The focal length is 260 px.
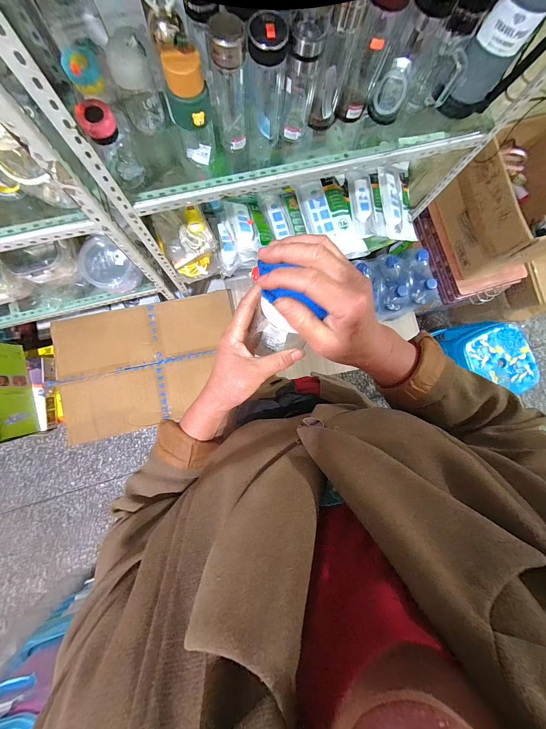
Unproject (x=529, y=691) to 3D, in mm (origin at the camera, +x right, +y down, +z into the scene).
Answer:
(106, 135, 109)

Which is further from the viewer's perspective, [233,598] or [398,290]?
[398,290]

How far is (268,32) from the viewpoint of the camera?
41.2 centimetres

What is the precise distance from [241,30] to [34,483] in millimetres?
1729

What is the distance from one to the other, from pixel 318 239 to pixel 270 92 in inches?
20.70

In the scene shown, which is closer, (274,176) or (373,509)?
(373,509)

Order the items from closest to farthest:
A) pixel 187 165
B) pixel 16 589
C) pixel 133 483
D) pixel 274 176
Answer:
pixel 133 483 < pixel 274 176 < pixel 187 165 < pixel 16 589

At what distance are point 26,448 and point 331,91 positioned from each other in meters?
1.726

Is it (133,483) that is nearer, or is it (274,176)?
(133,483)

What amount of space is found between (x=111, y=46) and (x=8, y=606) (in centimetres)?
200.2

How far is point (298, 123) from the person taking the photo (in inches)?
22.71

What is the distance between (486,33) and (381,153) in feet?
0.737

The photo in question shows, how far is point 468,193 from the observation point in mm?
864

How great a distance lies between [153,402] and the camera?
981mm

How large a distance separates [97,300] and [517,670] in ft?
3.693

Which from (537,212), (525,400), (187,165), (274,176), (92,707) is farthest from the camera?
(525,400)

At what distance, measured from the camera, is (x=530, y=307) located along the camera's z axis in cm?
113.9

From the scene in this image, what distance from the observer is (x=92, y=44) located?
45.8cm

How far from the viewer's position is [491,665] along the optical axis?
0.117 meters

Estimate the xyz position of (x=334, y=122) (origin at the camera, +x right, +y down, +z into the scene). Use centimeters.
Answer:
(14.1, -55.4, 60.4)

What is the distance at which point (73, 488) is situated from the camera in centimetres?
125.1

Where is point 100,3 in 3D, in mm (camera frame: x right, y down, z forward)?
(-286, -597, 437)

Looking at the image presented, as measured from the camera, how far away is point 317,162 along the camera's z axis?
0.593 m
